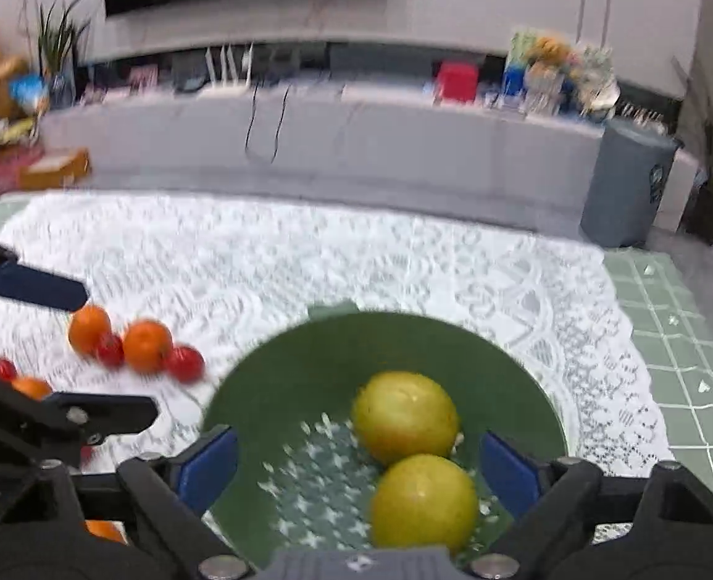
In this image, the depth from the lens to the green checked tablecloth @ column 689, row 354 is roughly 15.2 inches.
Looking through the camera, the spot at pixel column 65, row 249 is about 20.9 inches away.
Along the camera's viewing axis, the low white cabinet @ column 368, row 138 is 61.0 inches out.
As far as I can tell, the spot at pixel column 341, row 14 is 60.3 inches from the camera.
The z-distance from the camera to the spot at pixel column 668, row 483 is 2.8 inches.
